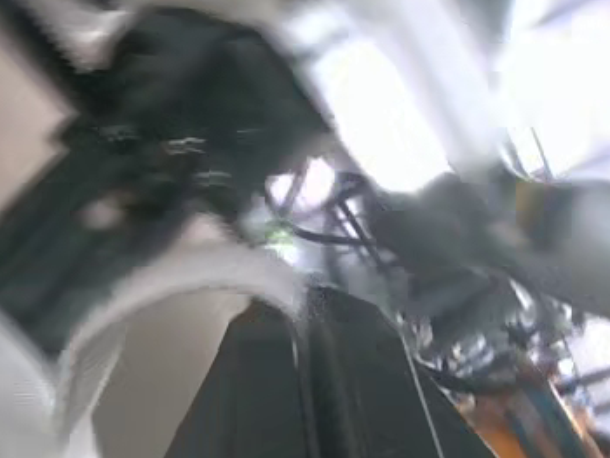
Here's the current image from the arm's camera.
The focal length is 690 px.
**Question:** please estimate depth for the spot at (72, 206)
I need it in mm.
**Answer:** The depth is 159 mm.

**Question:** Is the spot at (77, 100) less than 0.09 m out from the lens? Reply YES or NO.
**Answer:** NO

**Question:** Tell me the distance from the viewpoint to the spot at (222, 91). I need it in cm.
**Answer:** That's 15.7 cm.

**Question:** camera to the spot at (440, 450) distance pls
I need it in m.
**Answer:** 0.063 m or so.

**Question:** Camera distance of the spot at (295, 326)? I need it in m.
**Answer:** Roughly 0.080 m.

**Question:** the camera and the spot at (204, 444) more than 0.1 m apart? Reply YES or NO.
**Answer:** NO

